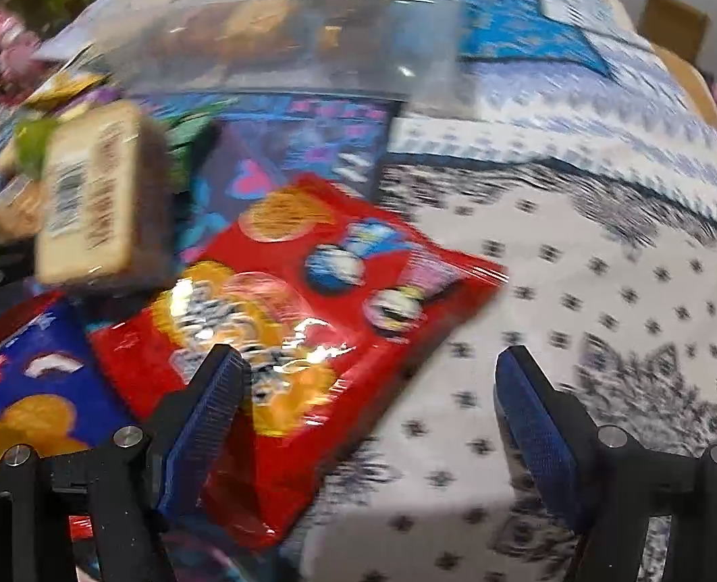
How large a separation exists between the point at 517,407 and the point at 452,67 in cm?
17.2

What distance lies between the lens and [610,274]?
0.139 m

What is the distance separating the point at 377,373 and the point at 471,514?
2.08 inches

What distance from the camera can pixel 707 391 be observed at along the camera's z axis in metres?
0.115

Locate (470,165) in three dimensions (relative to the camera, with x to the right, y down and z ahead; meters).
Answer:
(0.051, -0.057, 0.181)

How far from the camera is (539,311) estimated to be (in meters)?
0.138

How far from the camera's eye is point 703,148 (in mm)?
189

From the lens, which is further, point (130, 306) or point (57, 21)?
point (57, 21)

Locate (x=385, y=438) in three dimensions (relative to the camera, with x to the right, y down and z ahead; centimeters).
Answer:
(0.8, 4.6, 12.5)

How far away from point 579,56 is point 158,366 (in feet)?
0.995

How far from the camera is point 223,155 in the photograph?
0.656 ft

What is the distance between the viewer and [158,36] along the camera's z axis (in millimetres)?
202

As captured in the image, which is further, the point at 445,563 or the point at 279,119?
the point at 279,119

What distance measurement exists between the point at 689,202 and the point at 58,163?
1.013 ft

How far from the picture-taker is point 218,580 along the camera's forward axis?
97 millimetres

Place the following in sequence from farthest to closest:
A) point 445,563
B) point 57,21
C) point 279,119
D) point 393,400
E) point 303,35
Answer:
point 57,21 > point 279,119 > point 303,35 > point 393,400 > point 445,563

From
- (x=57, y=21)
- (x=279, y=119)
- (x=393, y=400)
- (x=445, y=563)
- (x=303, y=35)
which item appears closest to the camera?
(x=445, y=563)

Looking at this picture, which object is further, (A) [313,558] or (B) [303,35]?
(B) [303,35]

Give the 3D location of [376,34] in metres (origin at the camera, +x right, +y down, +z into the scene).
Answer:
(0.009, -0.128, 0.181)

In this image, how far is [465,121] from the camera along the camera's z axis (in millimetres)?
198

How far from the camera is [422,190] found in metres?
0.177

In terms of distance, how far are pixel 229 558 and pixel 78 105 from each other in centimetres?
28.5

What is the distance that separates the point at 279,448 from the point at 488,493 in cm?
6.3
